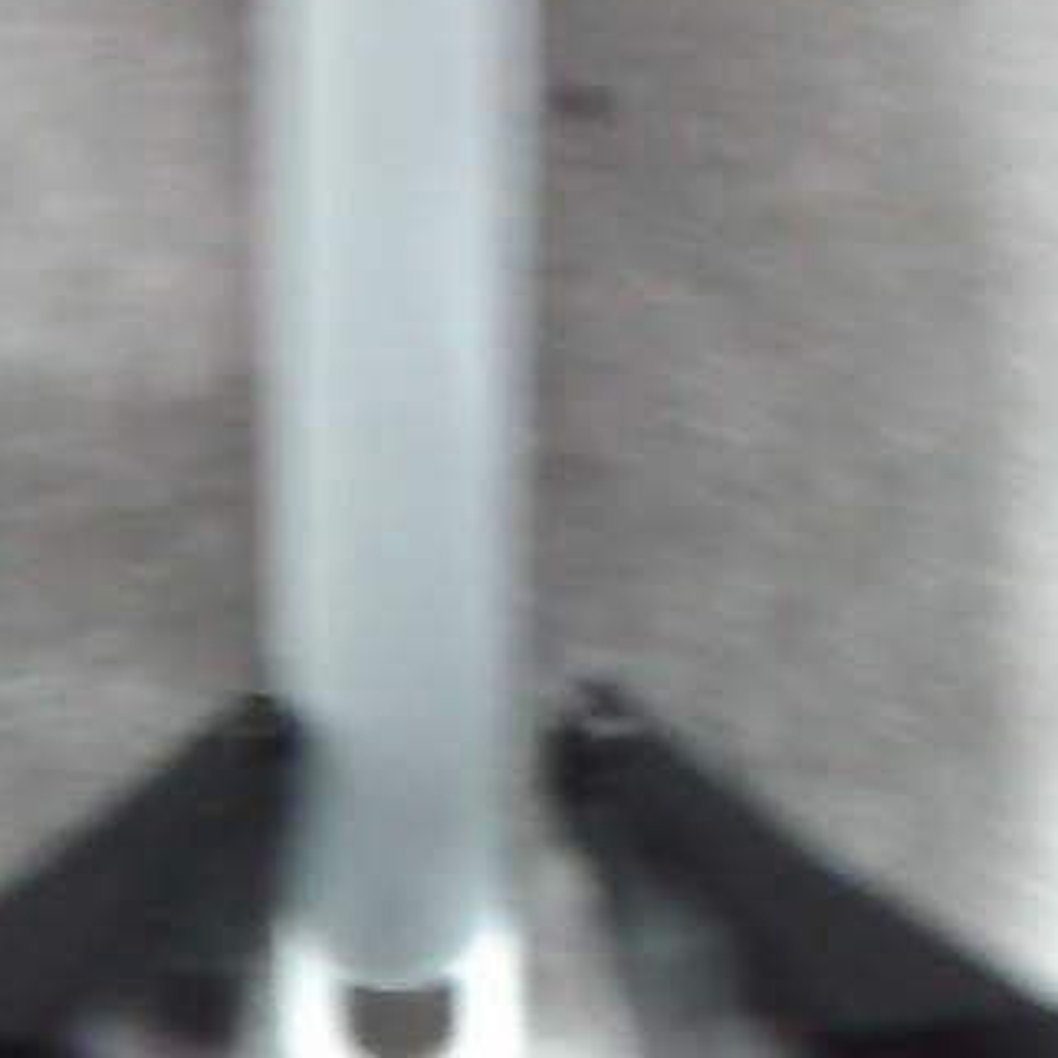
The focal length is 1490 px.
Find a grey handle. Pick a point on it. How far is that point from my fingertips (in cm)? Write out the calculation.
Where the fingertips would meet: pixel (431, 730), depth ≈ 13.3 cm
Grey handle: pixel (392, 231), depth ≈ 12.4 cm
Ahead = object depth − fingertip depth = 12.4 − 13.3 = -0.9 cm
Right of the fingertips ≈ -0.3 cm
Down from the fingertips ≈ -4.3 cm
Distance = √(ahead² + right² + down²) = √((-0.9)² + (-0.3)² + (-4.3)²) = 4.4 cm
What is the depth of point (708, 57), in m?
0.139
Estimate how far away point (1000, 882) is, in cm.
13.6
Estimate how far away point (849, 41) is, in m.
0.139
